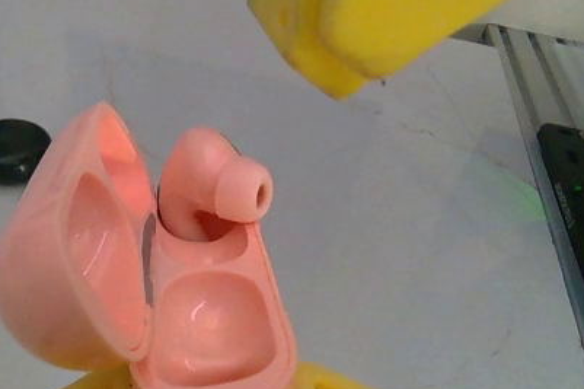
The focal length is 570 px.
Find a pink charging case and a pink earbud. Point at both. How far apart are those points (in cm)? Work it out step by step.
Pink charging case: at (168, 299), depth ≈ 8.4 cm
Pink earbud: at (210, 185), depth ≈ 10.0 cm
Offset in the image plane ≈ 1.8 cm
Depth offset = 10.0 - 8.4 = 1.6 cm
Straight-line distance = √(offset in the image plane² + depth offset²) = √(1.8² + 1.6²) = 2.4 cm
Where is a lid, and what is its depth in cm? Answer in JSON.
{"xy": [70, 267], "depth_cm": 6.0}
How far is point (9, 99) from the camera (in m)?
0.396
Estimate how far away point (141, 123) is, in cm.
39.2
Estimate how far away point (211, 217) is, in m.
0.104
